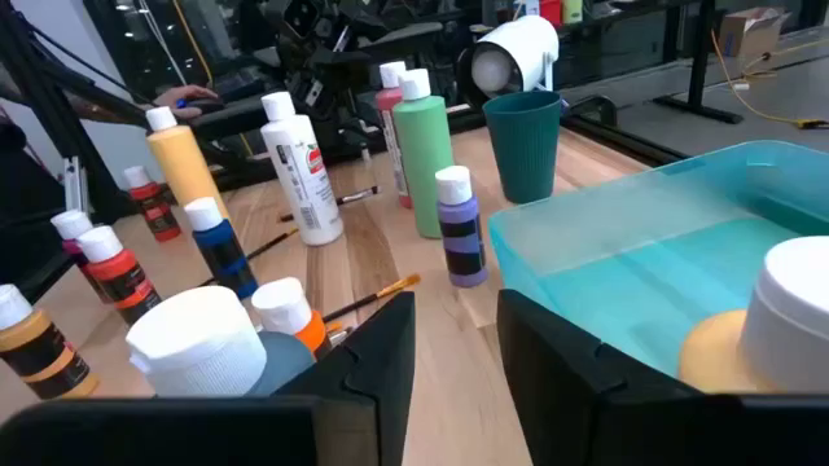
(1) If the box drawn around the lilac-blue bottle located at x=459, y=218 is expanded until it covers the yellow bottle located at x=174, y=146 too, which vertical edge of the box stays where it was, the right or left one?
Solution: right
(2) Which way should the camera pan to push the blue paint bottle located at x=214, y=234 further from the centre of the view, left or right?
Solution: right
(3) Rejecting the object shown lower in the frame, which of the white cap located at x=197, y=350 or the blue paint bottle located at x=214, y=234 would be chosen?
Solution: the blue paint bottle
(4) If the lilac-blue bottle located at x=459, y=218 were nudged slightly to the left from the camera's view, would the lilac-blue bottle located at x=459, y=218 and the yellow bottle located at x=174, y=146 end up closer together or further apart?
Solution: closer together
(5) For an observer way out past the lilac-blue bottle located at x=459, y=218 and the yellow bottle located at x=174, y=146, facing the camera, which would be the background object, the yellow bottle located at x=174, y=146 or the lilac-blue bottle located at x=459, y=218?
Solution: the lilac-blue bottle
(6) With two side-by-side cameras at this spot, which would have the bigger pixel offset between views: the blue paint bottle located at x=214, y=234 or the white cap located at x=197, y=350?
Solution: the white cap
